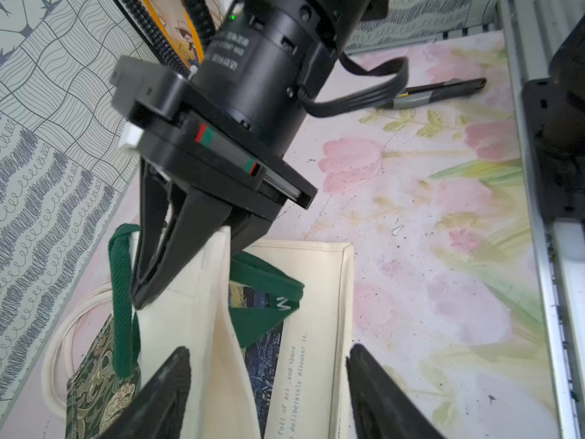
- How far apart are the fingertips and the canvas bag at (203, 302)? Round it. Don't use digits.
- Four centimetres.
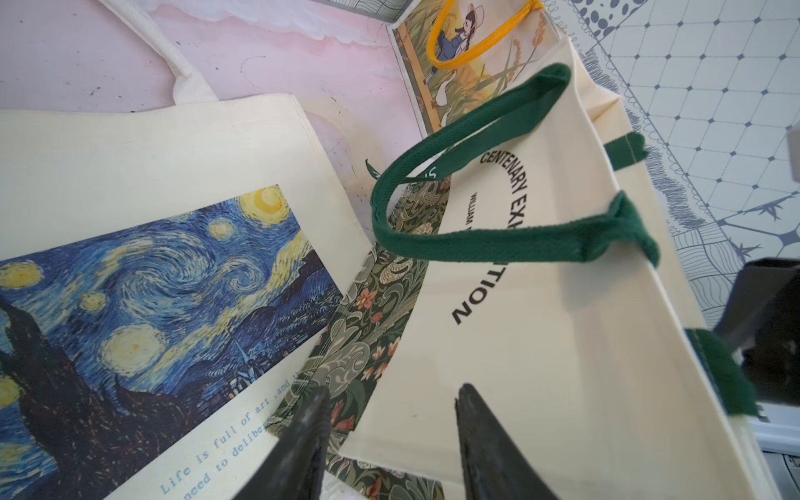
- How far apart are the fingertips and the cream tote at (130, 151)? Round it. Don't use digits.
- Twenty-nine centimetres.
